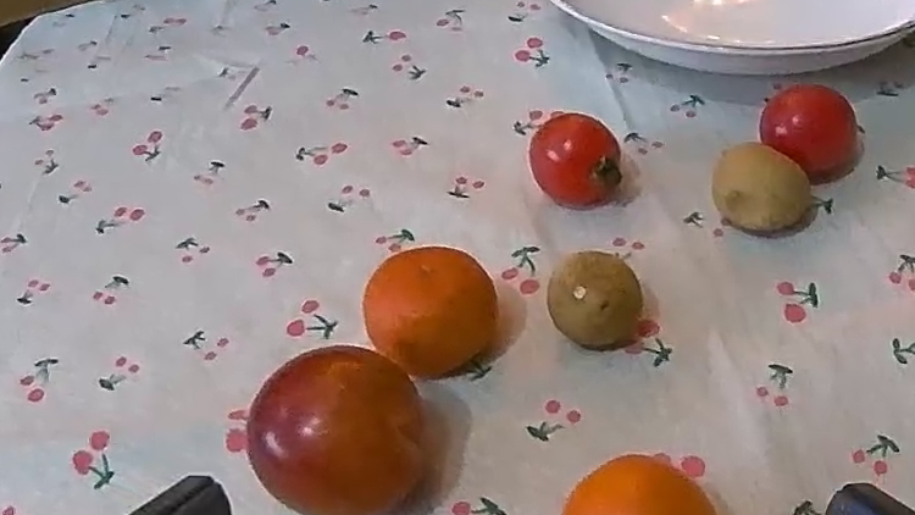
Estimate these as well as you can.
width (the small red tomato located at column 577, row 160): 2.8 cm.
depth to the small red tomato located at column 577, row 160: 27.6 cm.
